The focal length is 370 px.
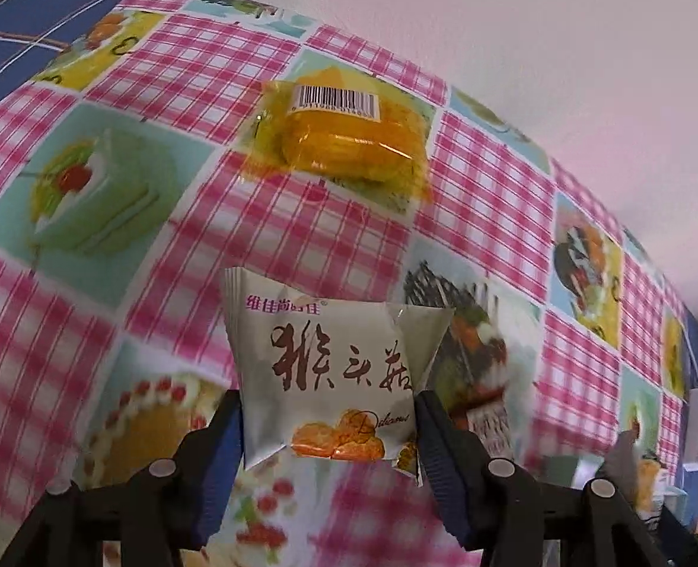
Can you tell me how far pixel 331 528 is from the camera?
14.9 cm

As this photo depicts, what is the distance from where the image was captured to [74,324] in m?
0.140

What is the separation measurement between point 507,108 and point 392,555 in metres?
0.363

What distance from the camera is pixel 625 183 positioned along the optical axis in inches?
11.93

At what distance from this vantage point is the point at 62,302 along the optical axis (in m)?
0.140

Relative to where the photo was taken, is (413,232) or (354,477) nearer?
(354,477)

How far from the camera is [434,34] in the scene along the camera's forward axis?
25.7cm

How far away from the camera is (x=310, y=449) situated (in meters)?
0.098

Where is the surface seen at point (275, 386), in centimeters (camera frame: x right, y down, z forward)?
(-2.1, 3.0, 10.0)

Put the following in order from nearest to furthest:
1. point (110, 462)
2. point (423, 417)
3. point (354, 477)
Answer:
1. point (423, 417)
2. point (110, 462)
3. point (354, 477)

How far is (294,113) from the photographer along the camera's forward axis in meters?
0.181

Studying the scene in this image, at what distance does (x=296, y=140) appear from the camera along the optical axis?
0.182 meters

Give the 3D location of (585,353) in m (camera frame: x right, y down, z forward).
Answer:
(0.201, 0.055, 0.257)

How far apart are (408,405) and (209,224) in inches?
5.46

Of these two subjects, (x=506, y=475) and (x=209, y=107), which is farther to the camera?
(x=209, y=107)

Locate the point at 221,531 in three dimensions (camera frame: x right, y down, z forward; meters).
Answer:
(-0.057, 0.113, 0.131)

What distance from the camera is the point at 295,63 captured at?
0.798 ft

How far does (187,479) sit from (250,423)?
3.3 cm

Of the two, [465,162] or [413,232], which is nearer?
[413,232]

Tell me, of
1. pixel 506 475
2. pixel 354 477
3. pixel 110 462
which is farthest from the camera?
pixel 354 477

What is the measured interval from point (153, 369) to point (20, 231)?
0.384ft

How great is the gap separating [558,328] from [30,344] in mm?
344

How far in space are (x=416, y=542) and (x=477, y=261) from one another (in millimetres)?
182
